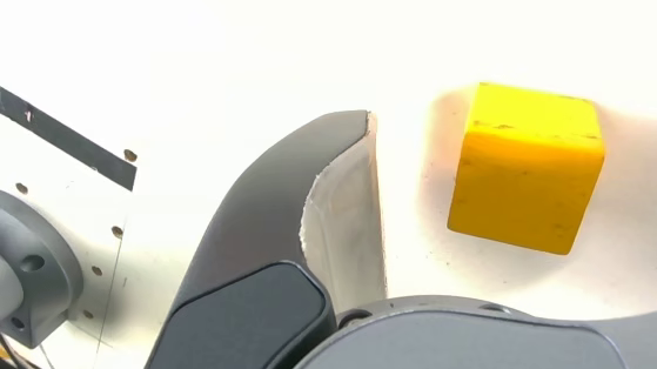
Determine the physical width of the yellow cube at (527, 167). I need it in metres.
0.041 metres
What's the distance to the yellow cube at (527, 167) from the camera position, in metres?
0.141 metres
